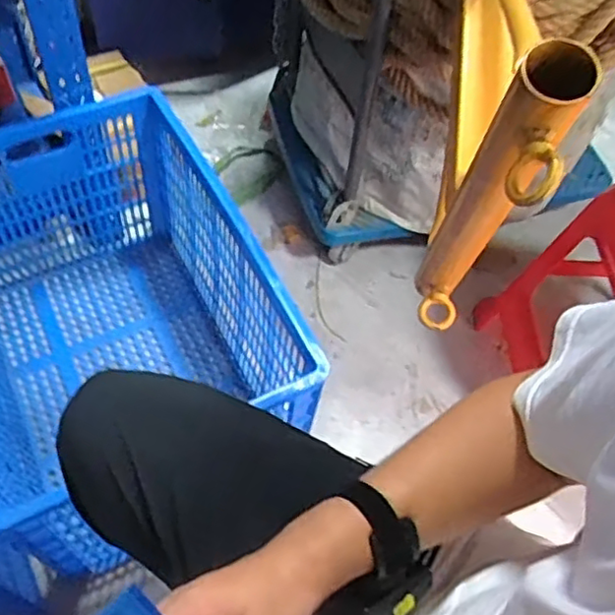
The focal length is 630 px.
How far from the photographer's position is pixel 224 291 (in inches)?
46.12

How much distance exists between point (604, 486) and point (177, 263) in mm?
1169

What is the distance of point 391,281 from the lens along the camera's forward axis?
1399 millimetres

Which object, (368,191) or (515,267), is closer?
(368,191)

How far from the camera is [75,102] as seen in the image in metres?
1.084

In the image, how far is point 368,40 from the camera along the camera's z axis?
0.971 m

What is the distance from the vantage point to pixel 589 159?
4.437ft

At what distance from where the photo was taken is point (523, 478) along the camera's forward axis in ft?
1.460

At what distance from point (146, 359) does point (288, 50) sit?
2.459 feet

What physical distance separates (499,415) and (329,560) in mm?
157

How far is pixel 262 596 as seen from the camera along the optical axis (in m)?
0.366

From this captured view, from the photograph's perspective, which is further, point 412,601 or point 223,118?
point 223,118

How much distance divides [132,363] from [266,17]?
881 millimetres

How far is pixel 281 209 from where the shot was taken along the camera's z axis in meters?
1.480

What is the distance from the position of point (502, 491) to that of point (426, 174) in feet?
2.727

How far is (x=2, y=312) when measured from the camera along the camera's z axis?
128.7 cm

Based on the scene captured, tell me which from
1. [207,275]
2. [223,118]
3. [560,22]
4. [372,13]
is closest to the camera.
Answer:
[560,22]

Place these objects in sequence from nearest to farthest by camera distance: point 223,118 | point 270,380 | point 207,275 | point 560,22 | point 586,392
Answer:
point 586,392, point 560,22, point 270,380, point 207,275, point 223,118

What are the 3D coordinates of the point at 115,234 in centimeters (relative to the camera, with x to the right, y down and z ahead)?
(-42.5, -16.2, 136.4)

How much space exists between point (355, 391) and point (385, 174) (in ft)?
1.423

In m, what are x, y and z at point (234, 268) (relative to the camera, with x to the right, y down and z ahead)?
(-0.125, -0.068, 1.071)

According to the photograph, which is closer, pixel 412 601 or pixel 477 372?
pixel 412 601

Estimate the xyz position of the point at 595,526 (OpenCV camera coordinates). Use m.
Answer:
(0.138, 0.105, 0.317)
